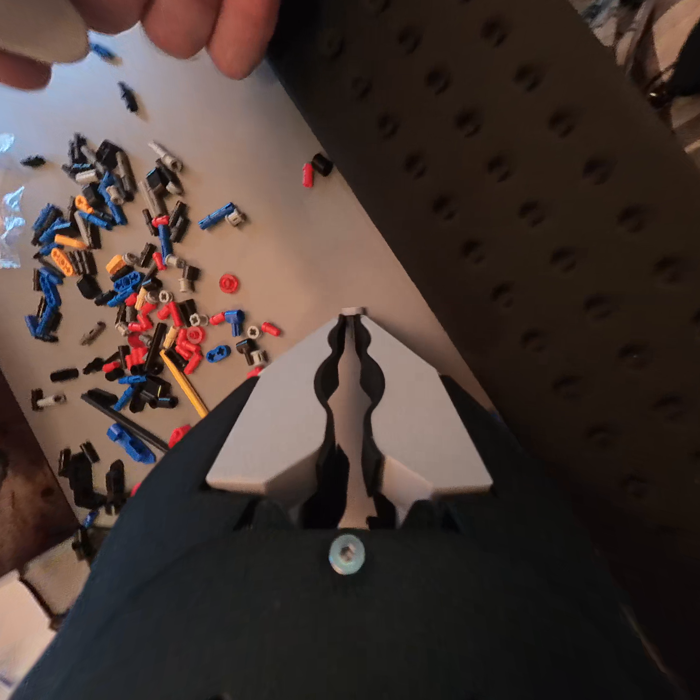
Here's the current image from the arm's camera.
Operator: How far is the dark perforated board at (x=530, y=227) from me, looking through this camera?
(A) 0.069 meters
(B) 0.300 meters
(C) 0.113 meters
(D) 0.184 meters
Robot: (C) 0.113 meters
Operator: Looking at this photo, what's the depth of the thin yellow rod at (x=183, y=382)?
(A) 0.114 meters
(B) 0.183 meters
Robot: (B) 0.183 meters
Operator: What's farther from the viewpoint: pixel (x=266, y=246) or the long black rod at (x=121, y=420)?
(A) pixel (x=266, y=246)
(B) the long black rod at (x=121, y=420)
Robot: (B) the long black rod at (x=121, y=420)
